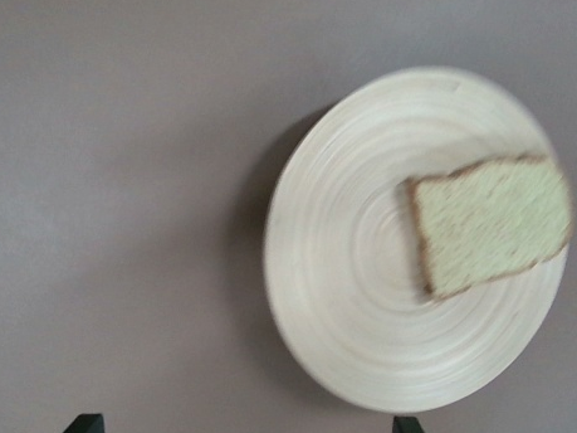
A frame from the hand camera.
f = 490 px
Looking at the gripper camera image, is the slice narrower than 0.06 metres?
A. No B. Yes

A

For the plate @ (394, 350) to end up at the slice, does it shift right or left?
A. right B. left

A

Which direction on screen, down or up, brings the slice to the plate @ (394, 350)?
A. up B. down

B

